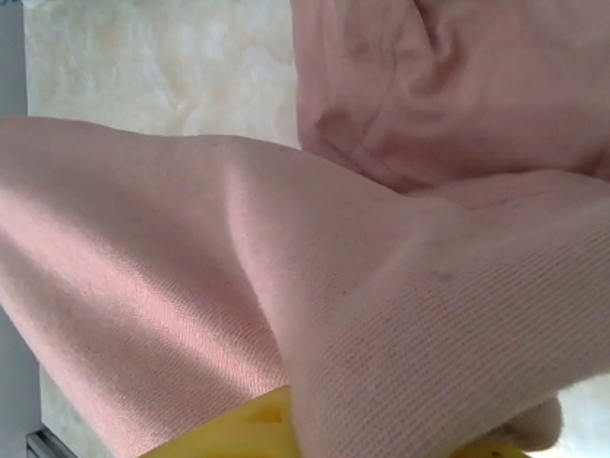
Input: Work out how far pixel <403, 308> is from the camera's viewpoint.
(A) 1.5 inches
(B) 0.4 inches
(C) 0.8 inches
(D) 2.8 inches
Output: (D)
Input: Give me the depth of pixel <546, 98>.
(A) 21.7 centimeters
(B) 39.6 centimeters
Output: (A)
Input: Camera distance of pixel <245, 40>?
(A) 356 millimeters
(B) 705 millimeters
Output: (A)
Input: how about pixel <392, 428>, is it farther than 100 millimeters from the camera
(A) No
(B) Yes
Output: (A)
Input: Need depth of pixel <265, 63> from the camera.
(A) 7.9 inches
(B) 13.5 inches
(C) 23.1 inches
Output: (B)
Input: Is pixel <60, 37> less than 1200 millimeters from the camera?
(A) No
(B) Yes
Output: (B)
